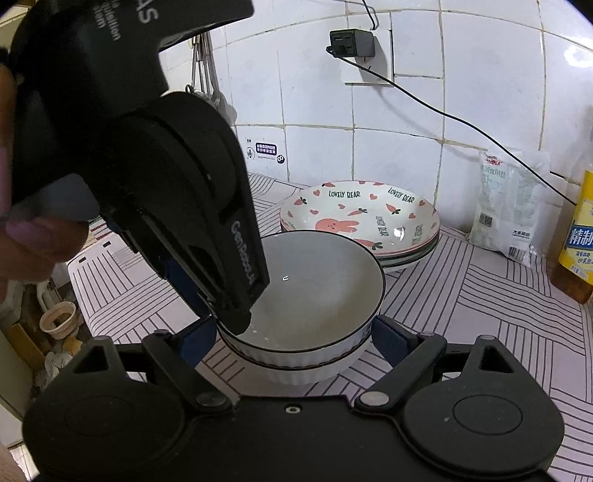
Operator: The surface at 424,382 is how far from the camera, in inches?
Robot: I'd estimate 2.7 in.
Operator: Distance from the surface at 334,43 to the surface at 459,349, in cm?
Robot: It's about 37.6 cm.
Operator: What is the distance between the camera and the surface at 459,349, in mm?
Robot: 80 mm or so.
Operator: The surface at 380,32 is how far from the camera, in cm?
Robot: Roughly 28.8 cm.
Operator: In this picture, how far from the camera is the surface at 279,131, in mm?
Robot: 517 mm or so.
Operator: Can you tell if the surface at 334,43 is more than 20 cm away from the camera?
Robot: Yes
